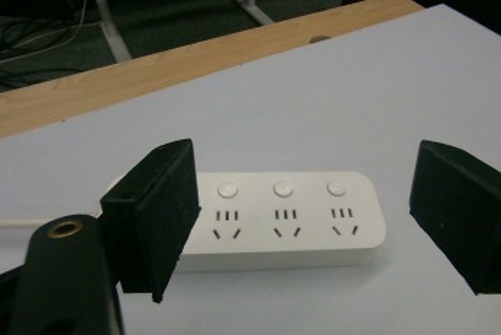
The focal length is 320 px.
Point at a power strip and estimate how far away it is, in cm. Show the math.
Position in the image: (283, 221)
Endpoints: (281, 173), (281, 267)
Apparent span = 267 - 173 = 94 px
Physical span: about 7.1 cm
Distance from the camera = focal length * physical span / apparent span = 320 * 7.1 / 94 = 24.2 cm
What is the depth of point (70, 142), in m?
0.291
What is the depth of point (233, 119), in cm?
32.8
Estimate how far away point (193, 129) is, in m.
0.315
